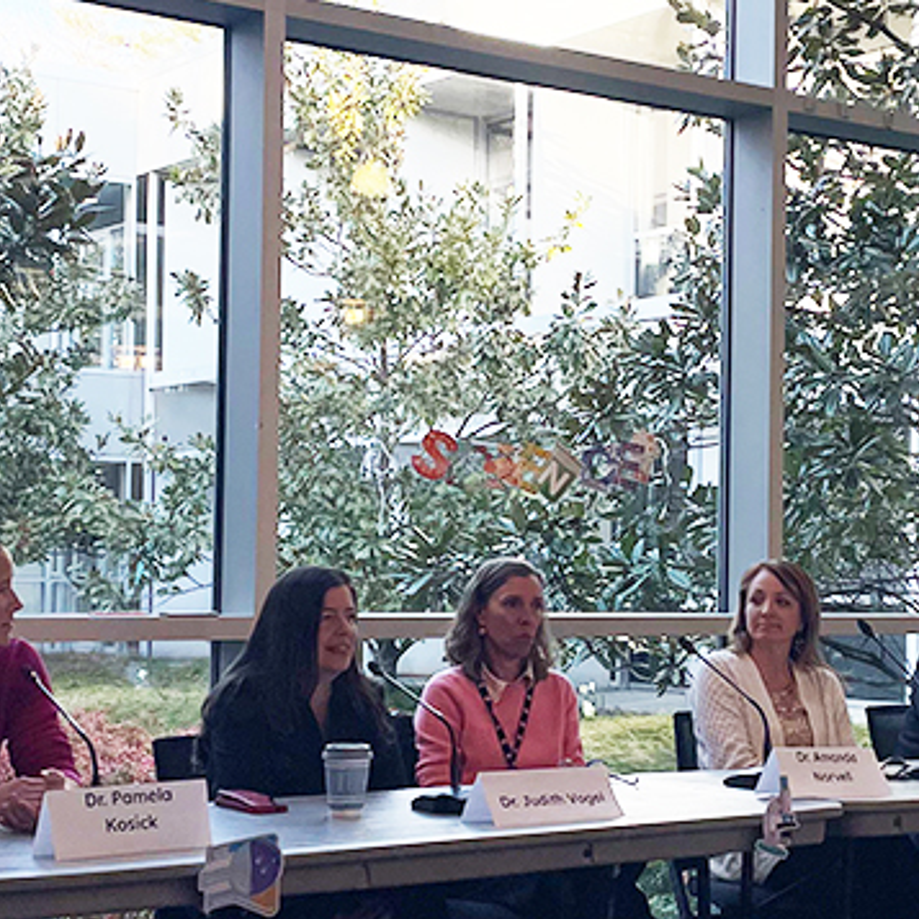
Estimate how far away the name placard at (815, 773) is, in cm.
338.1
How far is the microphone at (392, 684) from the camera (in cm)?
310.0
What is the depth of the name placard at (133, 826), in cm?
253.5
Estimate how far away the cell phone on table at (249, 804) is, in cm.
307.0
